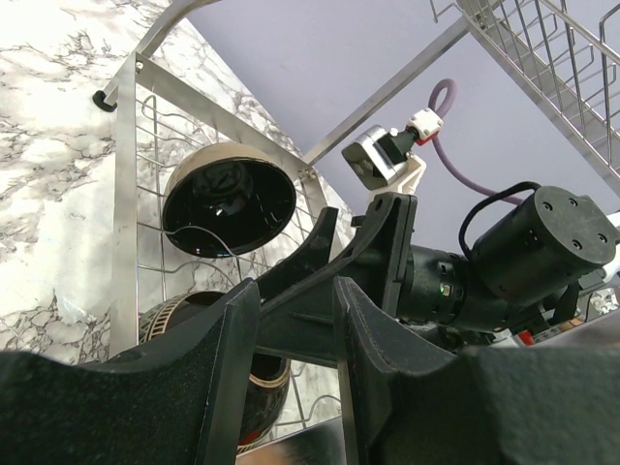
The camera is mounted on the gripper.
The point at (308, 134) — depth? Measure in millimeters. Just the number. 810
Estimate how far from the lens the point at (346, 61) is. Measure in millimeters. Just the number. 734
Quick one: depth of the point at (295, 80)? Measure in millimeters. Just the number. 766
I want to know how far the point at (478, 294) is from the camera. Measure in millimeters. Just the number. 264
